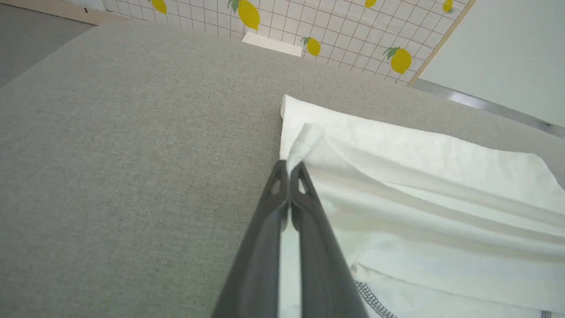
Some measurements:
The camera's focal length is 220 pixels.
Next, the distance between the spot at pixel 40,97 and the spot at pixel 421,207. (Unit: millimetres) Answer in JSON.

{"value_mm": 398}

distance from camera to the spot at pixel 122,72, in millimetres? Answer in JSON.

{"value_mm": 254}

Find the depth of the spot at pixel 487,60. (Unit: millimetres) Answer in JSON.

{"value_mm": 946}

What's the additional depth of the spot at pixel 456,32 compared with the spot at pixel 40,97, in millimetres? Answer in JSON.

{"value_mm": 670}

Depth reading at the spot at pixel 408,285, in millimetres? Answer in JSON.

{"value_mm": 172}

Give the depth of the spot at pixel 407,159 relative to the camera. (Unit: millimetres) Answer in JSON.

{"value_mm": 243}

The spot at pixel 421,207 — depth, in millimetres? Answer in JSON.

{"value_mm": 205}

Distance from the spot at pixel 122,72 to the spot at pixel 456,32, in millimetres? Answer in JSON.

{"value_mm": 1193}

